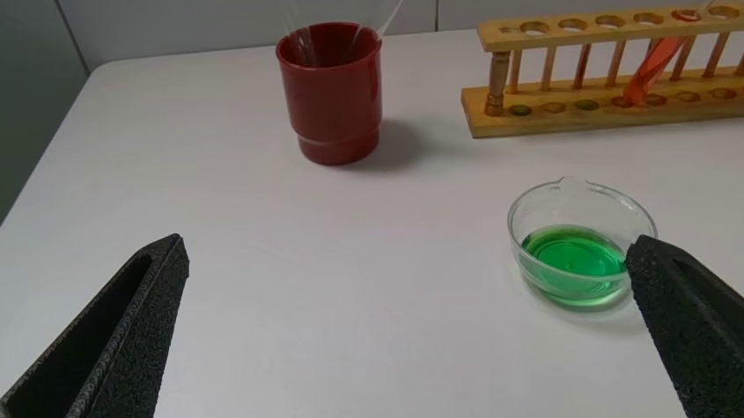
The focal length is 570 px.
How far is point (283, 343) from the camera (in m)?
0.356
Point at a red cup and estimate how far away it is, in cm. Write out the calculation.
Position in the image: (333, 88)
Edges: (328, 23), (328, 165)
Size in pixels = 165 − 23 = 142 px
Real size ≈ 11.7 cm
Depth = focal length × real size ÷ size in pixels = 570 × 11.7 ÷ 142 = 47.0 cm
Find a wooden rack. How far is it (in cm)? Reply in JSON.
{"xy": [512, 108], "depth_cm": 50.0}
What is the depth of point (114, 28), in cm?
63.2
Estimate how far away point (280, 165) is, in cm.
48.3
